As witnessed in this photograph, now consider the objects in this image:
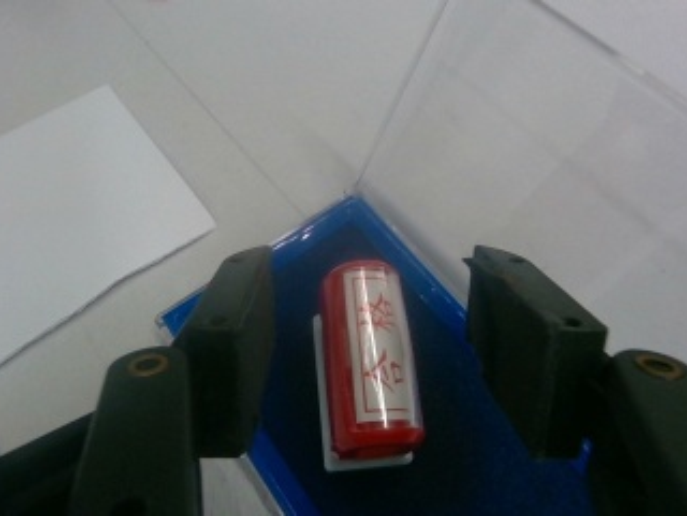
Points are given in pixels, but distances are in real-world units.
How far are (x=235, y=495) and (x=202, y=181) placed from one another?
0.122 meters

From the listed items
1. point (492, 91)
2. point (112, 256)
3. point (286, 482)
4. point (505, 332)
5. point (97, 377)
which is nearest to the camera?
point (505, 332)

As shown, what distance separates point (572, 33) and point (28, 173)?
0.274m

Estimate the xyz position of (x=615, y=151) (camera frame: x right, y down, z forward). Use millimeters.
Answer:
(122, -48, 212)

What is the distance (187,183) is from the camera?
196mm

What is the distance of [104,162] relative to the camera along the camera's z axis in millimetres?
200

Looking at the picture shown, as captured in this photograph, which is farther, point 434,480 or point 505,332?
point 434,480

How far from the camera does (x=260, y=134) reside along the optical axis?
0.690 ft

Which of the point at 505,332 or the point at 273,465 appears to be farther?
the point at 273,465

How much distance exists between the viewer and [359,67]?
232mm

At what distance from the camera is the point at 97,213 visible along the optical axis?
0.188 metres

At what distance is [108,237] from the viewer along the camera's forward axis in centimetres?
18.3

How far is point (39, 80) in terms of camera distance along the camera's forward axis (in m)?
0.222

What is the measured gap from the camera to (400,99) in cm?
22.2

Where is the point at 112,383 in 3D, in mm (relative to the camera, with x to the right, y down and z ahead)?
(-32, 18, 64)

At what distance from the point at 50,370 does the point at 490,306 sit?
0.150 m

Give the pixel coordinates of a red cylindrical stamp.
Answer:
[370,360]

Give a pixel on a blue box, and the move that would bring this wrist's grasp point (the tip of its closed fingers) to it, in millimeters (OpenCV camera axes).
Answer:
(475, 452), offset (33, 51, 25)

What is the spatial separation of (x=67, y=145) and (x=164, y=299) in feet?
0.304
